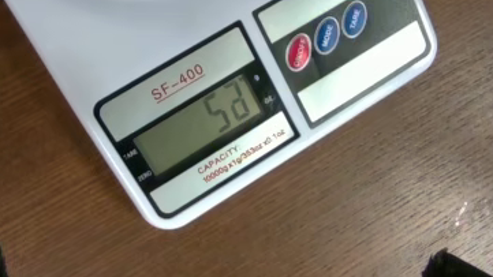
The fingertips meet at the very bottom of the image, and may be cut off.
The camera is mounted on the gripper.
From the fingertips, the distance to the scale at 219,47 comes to 102 mm.
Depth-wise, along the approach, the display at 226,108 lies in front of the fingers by 93 mm.
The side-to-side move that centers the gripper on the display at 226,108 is 2 mm to the right.
